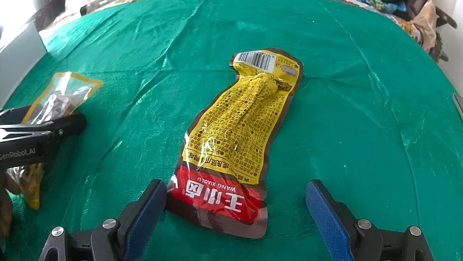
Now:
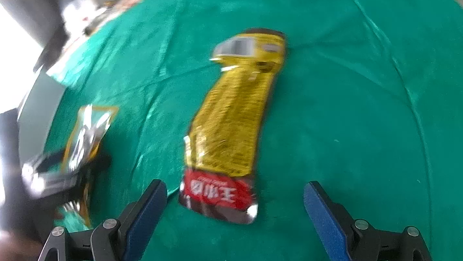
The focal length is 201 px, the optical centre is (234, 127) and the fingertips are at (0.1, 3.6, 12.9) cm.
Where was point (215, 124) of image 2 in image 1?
[229, 124]
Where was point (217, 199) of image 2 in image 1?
[218, 207]
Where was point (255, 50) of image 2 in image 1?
[275, 68]
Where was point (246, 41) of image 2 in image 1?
[267, 57]
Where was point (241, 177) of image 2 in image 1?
[251, 185]
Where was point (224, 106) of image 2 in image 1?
[240, 109]
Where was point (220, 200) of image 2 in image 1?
[222, 209]
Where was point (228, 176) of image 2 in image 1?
[236, 182]
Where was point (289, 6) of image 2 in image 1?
[303, 42]
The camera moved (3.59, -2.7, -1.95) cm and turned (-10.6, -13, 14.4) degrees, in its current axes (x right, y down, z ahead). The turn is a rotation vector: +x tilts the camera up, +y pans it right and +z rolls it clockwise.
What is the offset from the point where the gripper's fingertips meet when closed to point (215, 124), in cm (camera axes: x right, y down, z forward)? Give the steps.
Match in image 1: (229, 124)
Lens distortion: small
Corrected for the turn = (229, 124) rotated by (10.6, 13, -14.4) degrees = (270, 82)
Parallax in x = 270 - 215 = 55 px
Pixels from centre = 270 - 234 = 36 px
Depth = (focal length × move right - pixels from centre × move ahead) / parallax = (201 × 3.59 - 36 × (-1.95)) / 55 = (721.59 - (-70.2)) / 55 = 791.79 / 55 = 14.4 cm
Right of the camera = (x - centre x) × depth / focal length = (215 - 234) × 14.4 / 201 = -1.4 cm
Down from the camera = (y - centre y) × depth / focal length = (124 - 127) × 14.4 / 201 = -0.2 cm
From the fingertips = (right, down, depth) - fingertips = (-1.4, -0.2, 14.4) - (0.1, 3.6, 12.9) = (-1.5, -3.8, 1.5) cm
Between the fingers? no
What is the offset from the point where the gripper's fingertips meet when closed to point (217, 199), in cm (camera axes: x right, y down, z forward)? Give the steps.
Match in image 1: (218, 207)
Lens distortion: small
Corrected for the turn = (218, 207) rotated by (10.6, 13, -14.4) degrees = (278, 163)
Parallax in x = 278 - 217 = 61 px
Pixels from centre = 278 - 234 = 44 px
Depth = (focal length × move right - pixels from centre × move ahead) / parallax = (201 × 3.59 - 44 × (-1.95)) / 61 = (721.59 - (-85.8)) / 61 = 807.39 / 61 = 13.2 cm
Right of the camera ≈ -1.2 cm
Down from the camera ≈ 4.9 cm
From the fingertips = (right, down, depth) - fingertips = (-1.2, 4.9, 13.2) - (0.1, 3.6, 12.9) = (-1.3, 1.3, 0.3) cm
Between the fingers? maybe
